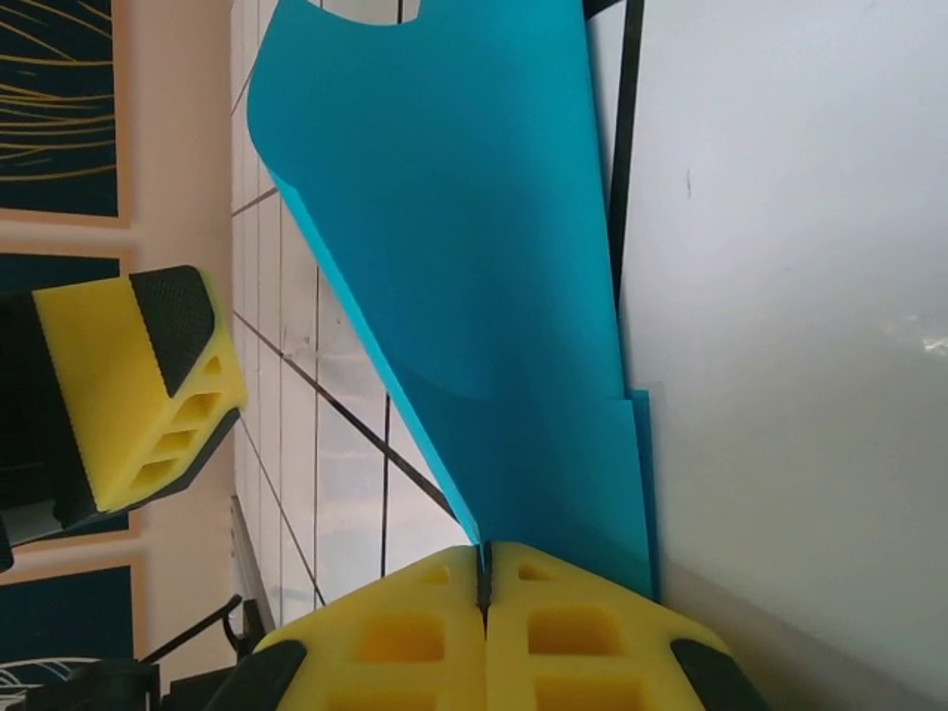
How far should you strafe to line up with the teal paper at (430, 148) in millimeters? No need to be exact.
Left: 9mm.
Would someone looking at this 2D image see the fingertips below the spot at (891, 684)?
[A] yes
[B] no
[B]
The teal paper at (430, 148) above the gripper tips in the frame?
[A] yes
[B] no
[A]
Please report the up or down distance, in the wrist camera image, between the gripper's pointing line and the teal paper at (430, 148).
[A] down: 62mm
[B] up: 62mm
[B]
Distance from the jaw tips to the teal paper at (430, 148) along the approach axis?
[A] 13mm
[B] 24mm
[B]
